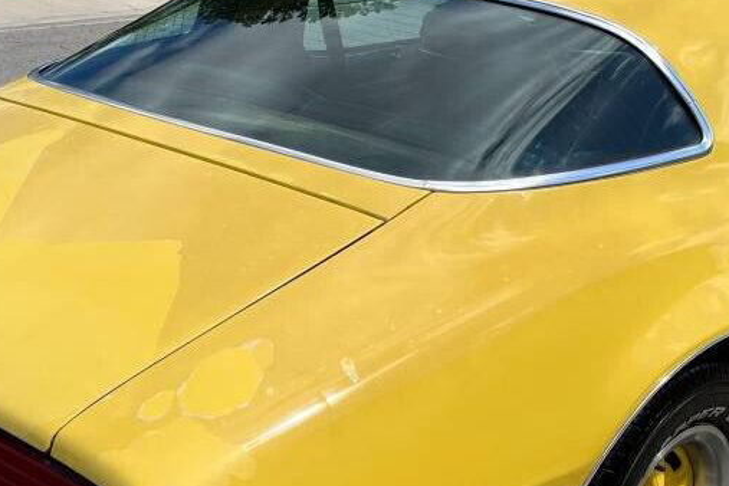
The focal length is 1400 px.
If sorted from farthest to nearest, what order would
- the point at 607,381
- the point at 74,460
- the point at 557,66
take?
the point at 557,66 → the point at 607,381 → the point at 74,460

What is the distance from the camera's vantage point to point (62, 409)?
2.14 metres

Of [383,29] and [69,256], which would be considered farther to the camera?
[383,29]

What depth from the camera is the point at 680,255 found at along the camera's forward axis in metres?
2.72

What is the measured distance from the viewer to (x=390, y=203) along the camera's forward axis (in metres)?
2.60

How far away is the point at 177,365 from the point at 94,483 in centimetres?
24

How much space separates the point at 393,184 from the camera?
2.66m

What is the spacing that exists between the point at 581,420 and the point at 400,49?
43.2 inches

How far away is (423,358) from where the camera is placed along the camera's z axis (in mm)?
2275

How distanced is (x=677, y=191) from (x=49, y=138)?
1.34m

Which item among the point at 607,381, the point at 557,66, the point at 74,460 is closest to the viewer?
the point at 74,460

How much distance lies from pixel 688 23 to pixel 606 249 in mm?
769

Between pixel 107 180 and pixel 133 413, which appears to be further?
pixel 107 180

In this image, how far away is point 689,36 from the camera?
3101 millimetres

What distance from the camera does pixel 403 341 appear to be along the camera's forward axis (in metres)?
2.28

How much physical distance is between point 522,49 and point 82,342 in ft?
4.03

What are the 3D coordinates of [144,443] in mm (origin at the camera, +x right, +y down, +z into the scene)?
(-323, 295, 2054)

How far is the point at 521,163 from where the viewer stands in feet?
8.94

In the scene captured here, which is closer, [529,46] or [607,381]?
[607,381]

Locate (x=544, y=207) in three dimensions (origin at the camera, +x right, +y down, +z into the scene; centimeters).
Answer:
(34, -7, 263)

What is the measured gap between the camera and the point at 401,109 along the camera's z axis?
2.92 m

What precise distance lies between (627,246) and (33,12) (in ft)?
39.5

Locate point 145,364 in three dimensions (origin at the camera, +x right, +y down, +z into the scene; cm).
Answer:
(-34, 19, 220)
